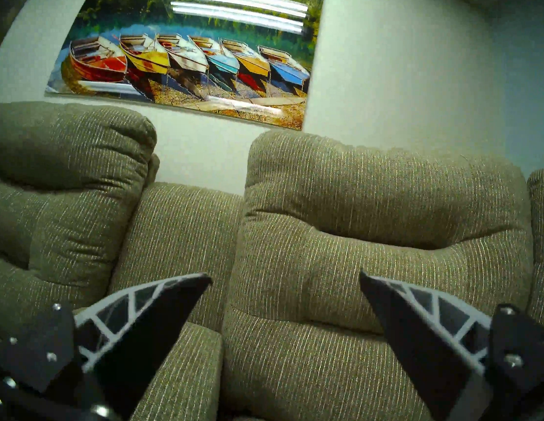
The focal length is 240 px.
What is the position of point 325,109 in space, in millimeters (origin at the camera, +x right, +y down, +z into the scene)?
(225, -435, 991)

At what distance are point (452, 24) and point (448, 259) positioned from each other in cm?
146.5

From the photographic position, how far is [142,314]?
7.2 centimetres

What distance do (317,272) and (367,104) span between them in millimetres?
860

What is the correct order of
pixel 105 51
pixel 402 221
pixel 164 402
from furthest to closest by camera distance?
pixel 105 51, pixel 402 221, pixel 164 402

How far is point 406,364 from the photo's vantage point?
0.228 feet

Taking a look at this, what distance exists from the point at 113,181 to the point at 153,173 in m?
0.231

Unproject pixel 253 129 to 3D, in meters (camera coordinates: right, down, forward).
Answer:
(-0.076, -0.331, 0.967)

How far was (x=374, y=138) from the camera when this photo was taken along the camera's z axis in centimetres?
100.1

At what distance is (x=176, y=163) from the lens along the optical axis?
94.2 cm

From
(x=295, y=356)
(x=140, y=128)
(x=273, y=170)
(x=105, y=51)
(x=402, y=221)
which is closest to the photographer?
(x=295, y=356)

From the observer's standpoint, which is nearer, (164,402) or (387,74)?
(164,402)

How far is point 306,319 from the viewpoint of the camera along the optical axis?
1.574ft

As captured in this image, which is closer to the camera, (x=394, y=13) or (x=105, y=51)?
(x=105, y=51)

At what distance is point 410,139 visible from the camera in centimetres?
101.0

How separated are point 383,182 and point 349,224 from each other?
0.118 m

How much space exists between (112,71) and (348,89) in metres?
1.030

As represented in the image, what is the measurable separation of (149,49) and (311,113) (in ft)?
2.465

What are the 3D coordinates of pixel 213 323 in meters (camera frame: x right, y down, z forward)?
(-0.144, 0.277, 0.568)

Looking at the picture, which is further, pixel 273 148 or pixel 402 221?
pixel 273 148

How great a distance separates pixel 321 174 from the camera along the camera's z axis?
0.535 meters

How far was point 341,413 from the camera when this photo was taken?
0.360 meters

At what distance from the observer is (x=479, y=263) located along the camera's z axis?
0.393 metres
